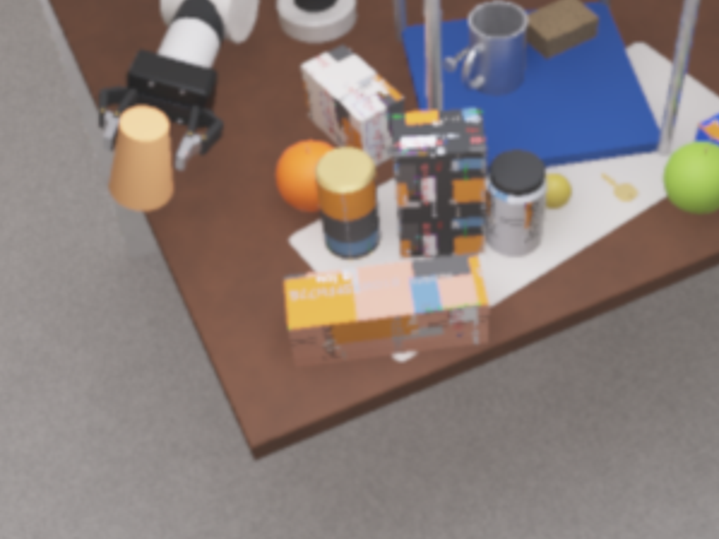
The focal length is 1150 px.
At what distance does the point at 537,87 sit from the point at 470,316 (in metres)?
0.40

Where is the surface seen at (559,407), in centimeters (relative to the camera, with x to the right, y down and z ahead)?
(33.1, 22.8, 188.3)

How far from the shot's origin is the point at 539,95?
1.44m

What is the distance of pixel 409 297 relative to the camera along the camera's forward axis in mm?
1187

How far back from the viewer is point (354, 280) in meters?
1.21

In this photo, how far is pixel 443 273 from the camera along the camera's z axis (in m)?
1.20

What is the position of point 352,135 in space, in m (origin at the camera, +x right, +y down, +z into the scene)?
(-0.007, -0.160, 1.380)

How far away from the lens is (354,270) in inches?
47.83

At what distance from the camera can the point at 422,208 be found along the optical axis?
48.98 inches

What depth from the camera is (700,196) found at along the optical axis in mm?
1274

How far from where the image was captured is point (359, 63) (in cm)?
139.9

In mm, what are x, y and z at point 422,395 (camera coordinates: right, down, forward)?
(107, 211, 1917)

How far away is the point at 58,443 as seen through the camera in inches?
75.14
